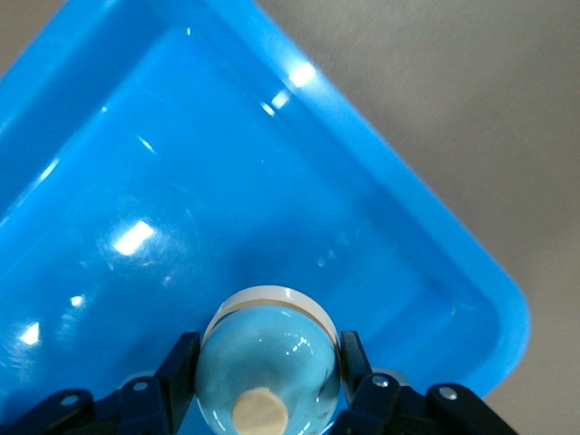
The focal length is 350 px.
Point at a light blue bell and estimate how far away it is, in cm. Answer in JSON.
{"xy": [268, 362], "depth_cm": 12.4}
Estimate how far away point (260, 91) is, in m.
0.175
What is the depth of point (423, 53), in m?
0.179
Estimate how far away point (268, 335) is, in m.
0.128
